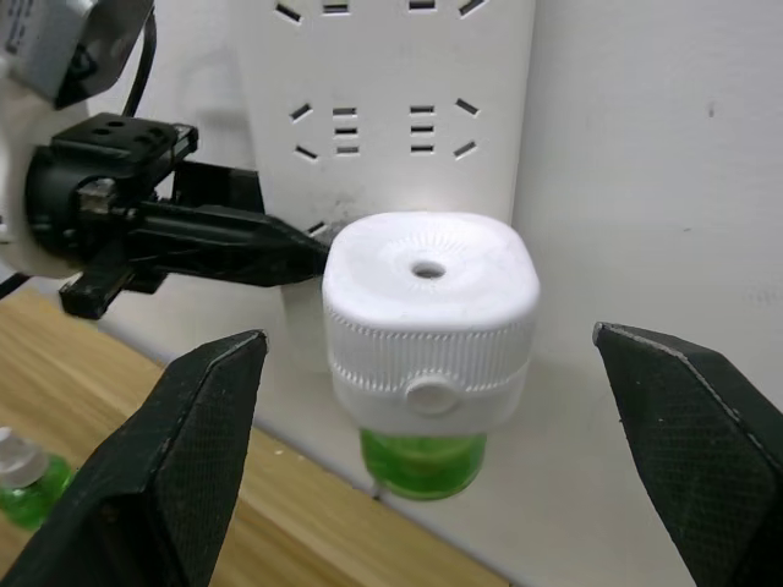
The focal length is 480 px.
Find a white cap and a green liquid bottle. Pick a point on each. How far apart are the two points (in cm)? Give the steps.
White cap: at (431, 292), depth ≈ 11.0 cm
Green liquid bottle: at (420, 467), depth ≈ 14.6 cm
Offset across the image ≈ 5.3 cm
Depth offset = 14.6 − 11.0 = 3.6 cm
Straight-line distance = √(offset across the image² + depth offset²) = √(5.3² + 3.6²) = 6.4 cm
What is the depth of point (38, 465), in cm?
30.7
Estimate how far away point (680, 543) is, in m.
0.074
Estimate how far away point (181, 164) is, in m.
0.187
